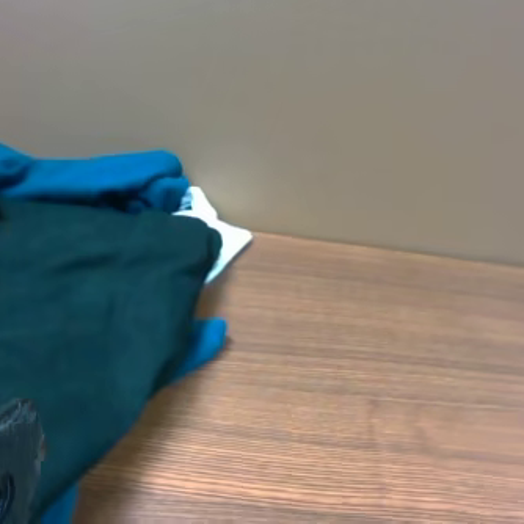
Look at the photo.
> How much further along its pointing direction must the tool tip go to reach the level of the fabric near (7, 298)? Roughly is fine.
9 inches
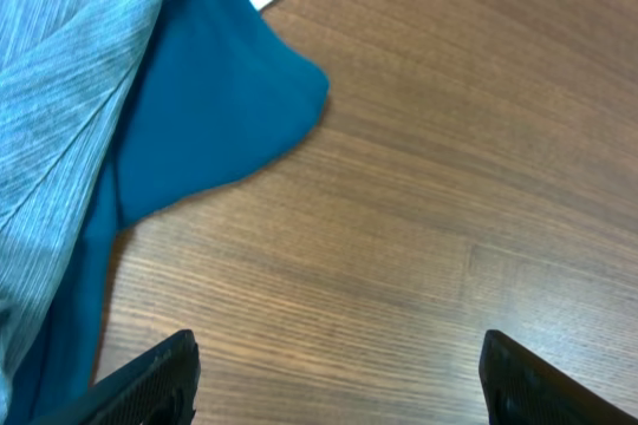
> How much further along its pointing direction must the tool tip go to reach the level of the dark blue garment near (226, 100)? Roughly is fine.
5 inches
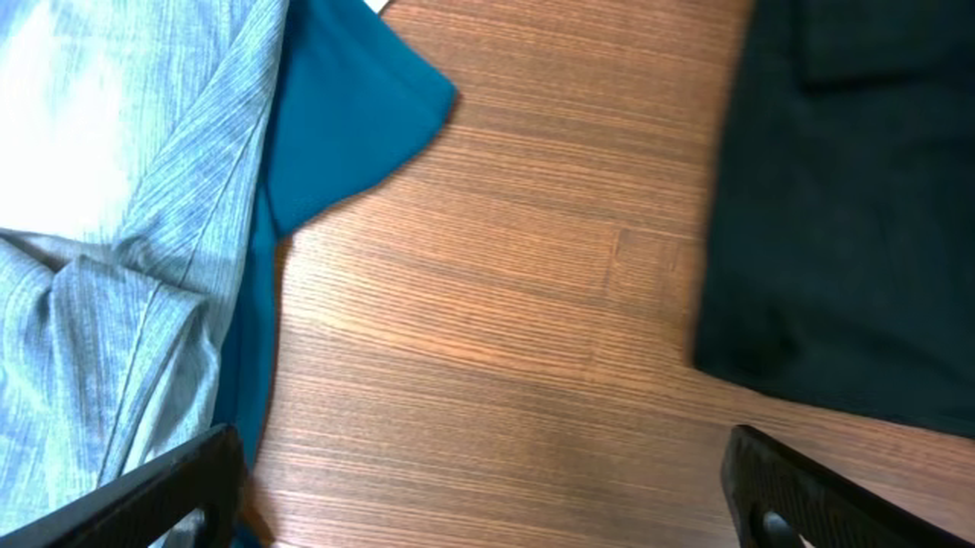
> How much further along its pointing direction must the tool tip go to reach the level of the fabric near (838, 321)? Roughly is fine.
7 inches
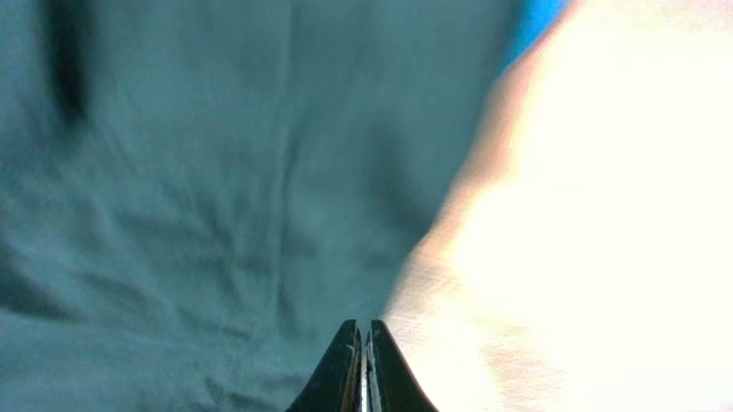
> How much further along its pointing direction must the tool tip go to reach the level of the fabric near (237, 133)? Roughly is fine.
5 inches
